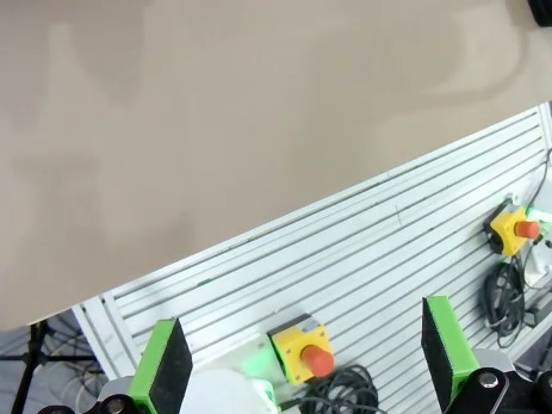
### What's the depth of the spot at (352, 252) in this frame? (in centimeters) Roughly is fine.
Roughly 69 cm

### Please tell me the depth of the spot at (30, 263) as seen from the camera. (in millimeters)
Roughly 384 mm

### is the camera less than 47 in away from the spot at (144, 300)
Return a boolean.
True

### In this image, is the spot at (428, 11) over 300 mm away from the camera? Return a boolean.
True

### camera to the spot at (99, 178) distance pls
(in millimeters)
Roughly 405 mm

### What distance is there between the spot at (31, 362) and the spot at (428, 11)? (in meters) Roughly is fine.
Roughly 1.02 m

